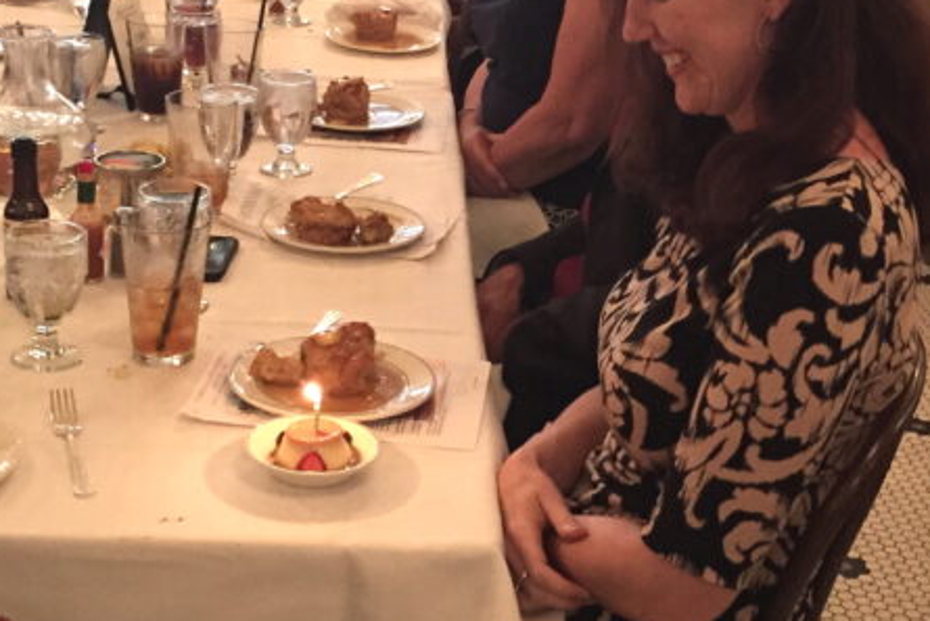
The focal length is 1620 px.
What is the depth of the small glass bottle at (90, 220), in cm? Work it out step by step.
Opposite edges: (79, 162), (99, 281)
Actual span ~ 14.5 cm
Apparent span = sqrt((99 - 79)**2 + (281 - 162)**2) = 121 px
Distance from the camera = focal length * actual span / apparent span = 1620 * 14.5 / 121 = 194.1 cm
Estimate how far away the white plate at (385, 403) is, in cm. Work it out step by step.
Opposite edges: (227, 372), (438, 389)
Actual span ~ 21.3 cm
Apparent span = sqrt((438 - 227)**2 + (389 - 372)**2) = 212 px
Distance from the camera = focal length * actual span / apparent span = 1620 * 21.3 / 212 = 162.8 cm
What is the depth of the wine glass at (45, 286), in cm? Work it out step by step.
Opposite edges: (44, 220), (52, 371)
Actual span ~ 15.5 cm
Apparent span = sqrt((52 - 44)**2 + (371 - 220)**2) = 151 px
Distance from the camera = focal length * actual span / apparent span = 1620 * 15.5 / 151 = 166.3 cm
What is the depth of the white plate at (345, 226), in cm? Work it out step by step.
Opposite edges: (266, 226), (425, 231)
Actual span ~ 20.4 cm
Apparent span = sqrt((425 - 266)**2 + (231 - 226)**2) = 159 px
Distance from the camera = focal length * actual span / apparent span = 1620 * 20.4 / 159 = 207.8 cm
